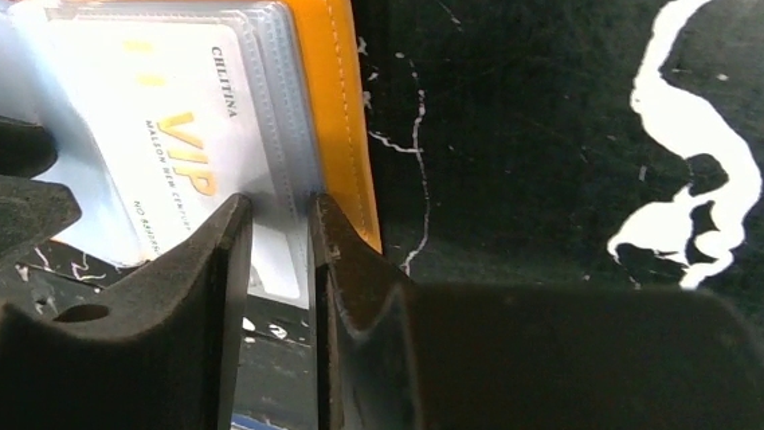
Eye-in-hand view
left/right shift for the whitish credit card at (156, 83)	left 2.8 centimetres
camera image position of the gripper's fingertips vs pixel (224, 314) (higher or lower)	higher
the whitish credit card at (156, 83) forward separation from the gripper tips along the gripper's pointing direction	1.9 centimetres
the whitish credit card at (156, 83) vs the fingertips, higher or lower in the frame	higher
